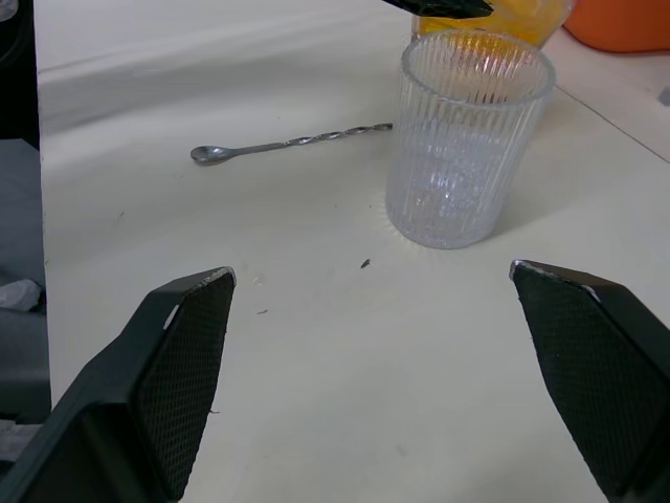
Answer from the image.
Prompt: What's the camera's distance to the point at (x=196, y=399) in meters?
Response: 0.076 meters

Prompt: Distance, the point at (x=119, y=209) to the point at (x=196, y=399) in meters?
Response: 0.215 meters

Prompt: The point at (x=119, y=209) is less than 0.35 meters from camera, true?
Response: yes

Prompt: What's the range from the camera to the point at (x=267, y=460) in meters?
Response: 0.168 meters

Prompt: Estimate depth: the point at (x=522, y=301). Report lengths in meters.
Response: 0.100 meters

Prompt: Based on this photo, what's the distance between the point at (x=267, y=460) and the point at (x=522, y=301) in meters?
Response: 0.126 meters

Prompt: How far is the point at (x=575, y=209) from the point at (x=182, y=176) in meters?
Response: 0.255 meters

